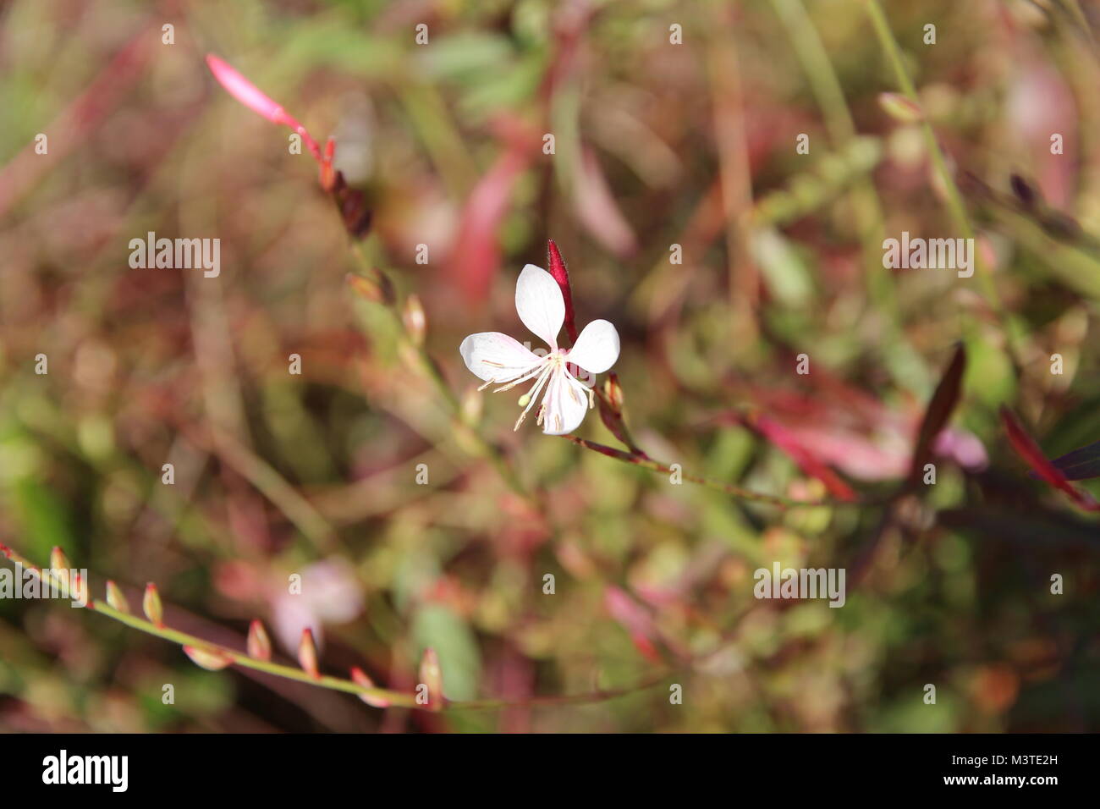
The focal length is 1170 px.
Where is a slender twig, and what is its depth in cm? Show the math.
Location: (713, 482)
Opposite edges: (563, 436), (873, 504)
Size in pixels = √((873 - 563)² + (504 - 436)²) = 317 px
True size ≈ 5.4 cm
Distance = focal length × true size / size in pixels = 1170 × 5.4 / 317 = 19.9 cm
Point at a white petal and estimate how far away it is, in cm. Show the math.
Location: (540, 304)
Opposite edges: (528, 264), (553, 348)
Size in pixels = √((553 - 528)² + (348 - 264)²) = 88 px
True size ≈ 1.5 cm
Distance = focal length × true size / size in pixels = 1170 × 1.5 / 88 = 19.9 cm
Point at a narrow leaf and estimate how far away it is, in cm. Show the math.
Location: (938, 410)
Opposite edges: (911, 479), (964, 347)
Size in pixels = √((964 - 911)² + (479 - 347)²) = 142 px
True size ≈ 2.7 cm
Distance = focal length × true size / size in pixels = 1170 × 2.7 / 142 = 22.2 cm
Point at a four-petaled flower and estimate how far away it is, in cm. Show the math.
Location: (551, 365)
Opposite edges: (516, 282), (578, 425)
Size in pixels = √((578 - 516)² + (425 - 282)²) = 156 px
True size ≈ 2.7 cm
Distance = focal length × true size / size in pixels = 1170 × 2.7 / 156 = 20.2 cm
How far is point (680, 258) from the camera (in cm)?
32.7
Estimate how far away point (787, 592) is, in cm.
26.2
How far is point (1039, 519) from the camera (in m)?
0.247
